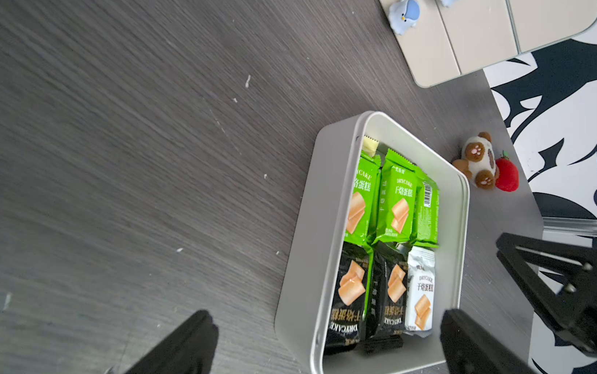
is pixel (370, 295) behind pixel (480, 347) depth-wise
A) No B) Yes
B)
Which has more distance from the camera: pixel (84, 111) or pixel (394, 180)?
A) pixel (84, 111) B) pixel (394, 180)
B)
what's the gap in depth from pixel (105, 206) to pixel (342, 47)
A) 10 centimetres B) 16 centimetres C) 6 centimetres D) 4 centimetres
A)
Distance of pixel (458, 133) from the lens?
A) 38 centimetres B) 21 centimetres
A)
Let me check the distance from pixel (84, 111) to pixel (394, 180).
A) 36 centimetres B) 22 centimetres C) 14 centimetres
B)
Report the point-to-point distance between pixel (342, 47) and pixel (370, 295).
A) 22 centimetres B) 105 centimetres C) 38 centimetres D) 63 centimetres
A)
